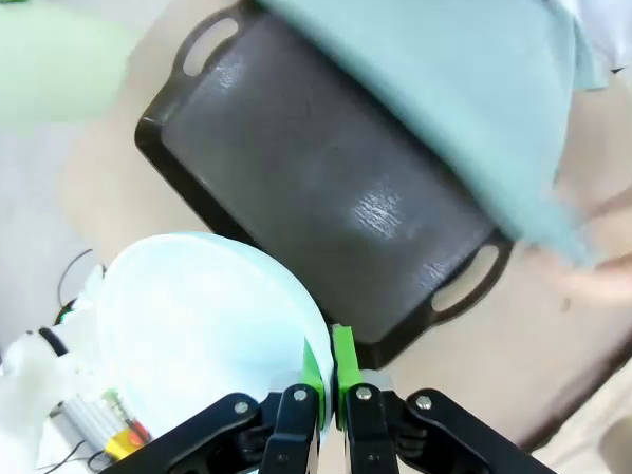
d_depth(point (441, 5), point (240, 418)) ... 25.0 centimeters
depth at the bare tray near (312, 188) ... 39.1 centimeters
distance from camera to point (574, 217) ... 33.2 centimeters
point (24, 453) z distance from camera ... 28.9 centimeters
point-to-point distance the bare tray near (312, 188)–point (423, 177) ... 11.3 centimeters
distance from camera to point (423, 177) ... 36.5 centimeters
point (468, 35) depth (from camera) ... 34.4 centimeters
